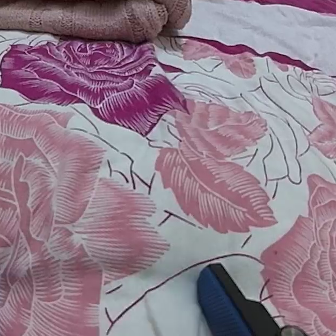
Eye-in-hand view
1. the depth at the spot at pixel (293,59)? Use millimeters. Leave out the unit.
285
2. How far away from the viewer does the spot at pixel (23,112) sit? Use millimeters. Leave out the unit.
140
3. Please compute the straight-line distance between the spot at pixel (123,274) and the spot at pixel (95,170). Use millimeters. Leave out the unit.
44
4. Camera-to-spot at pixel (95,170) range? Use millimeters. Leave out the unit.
127
